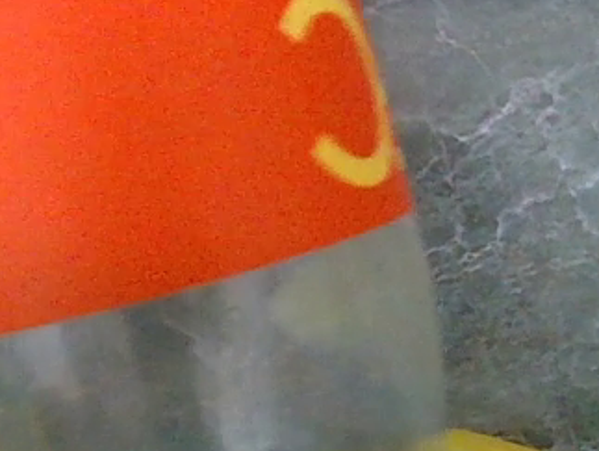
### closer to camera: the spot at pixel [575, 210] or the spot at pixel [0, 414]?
The spot at pixel [0, 414]

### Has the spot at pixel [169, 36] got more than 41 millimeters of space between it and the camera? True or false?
True

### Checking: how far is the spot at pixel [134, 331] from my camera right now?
60 millimeters

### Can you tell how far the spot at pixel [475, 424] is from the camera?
103 millimeters

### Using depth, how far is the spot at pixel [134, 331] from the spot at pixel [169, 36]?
25 millimeters

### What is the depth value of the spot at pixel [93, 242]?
58 millimeters

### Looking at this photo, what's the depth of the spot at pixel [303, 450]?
68 millimeters

